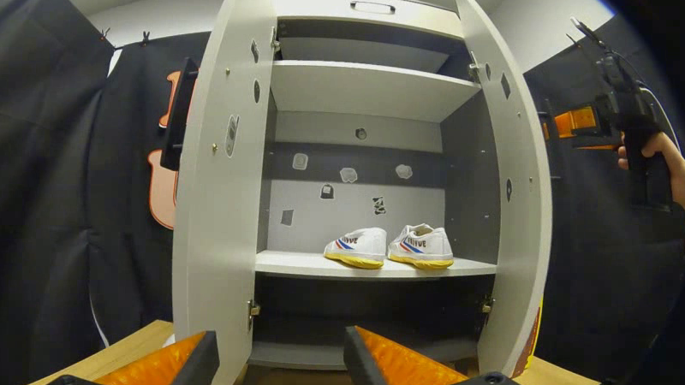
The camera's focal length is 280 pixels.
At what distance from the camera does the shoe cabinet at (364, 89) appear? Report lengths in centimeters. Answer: Around 62.3 cm.
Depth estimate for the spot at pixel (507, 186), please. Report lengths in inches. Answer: Somewhere near 19.2 in.
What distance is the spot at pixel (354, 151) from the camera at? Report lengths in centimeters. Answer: Depth: 77.0 cm.
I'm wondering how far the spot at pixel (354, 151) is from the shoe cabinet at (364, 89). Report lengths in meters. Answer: 0.213 m
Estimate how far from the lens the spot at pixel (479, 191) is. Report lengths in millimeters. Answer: Estimated at 604 mm.
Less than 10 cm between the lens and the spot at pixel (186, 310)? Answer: No.
